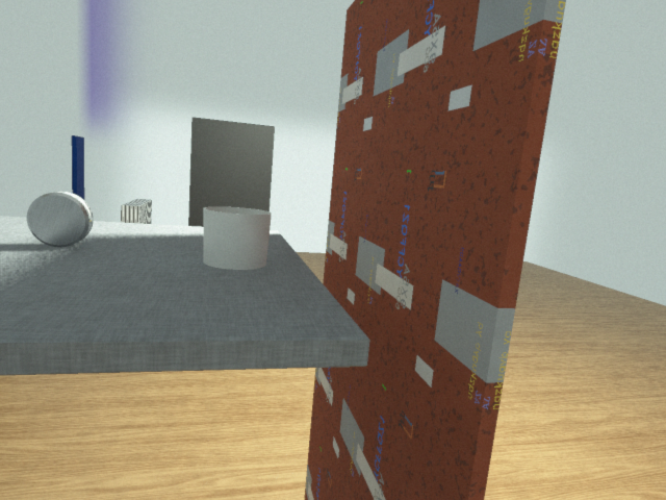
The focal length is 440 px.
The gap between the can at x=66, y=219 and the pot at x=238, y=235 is 18.5 cm.
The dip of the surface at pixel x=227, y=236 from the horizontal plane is 88°.
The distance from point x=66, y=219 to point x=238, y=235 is 28.1 cm.
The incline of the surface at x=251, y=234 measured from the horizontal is 88°.
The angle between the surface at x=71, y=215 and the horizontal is 90°.
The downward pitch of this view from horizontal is 10°.
